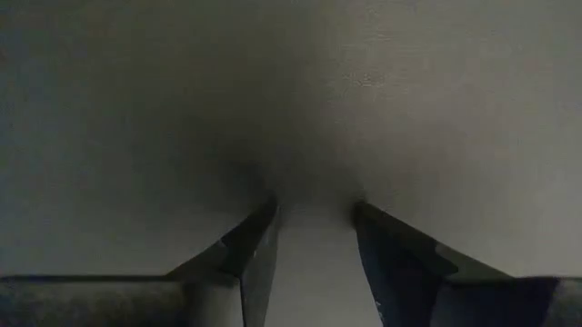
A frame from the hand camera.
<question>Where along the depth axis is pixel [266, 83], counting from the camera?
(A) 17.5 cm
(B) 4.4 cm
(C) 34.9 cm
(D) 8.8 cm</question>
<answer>(D)</answer>
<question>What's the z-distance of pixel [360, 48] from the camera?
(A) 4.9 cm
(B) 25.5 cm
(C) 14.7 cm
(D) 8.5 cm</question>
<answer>(D)</answer>
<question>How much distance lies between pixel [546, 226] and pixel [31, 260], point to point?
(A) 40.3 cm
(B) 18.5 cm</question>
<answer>(B)</answer>
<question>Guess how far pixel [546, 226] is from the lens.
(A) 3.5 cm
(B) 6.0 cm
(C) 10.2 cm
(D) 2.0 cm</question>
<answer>(C)</answer>
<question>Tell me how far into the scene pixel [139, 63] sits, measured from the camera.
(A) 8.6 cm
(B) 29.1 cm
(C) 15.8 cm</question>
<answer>(A)</answer>
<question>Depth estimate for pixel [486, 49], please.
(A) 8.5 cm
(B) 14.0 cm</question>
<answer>(A)</answer>
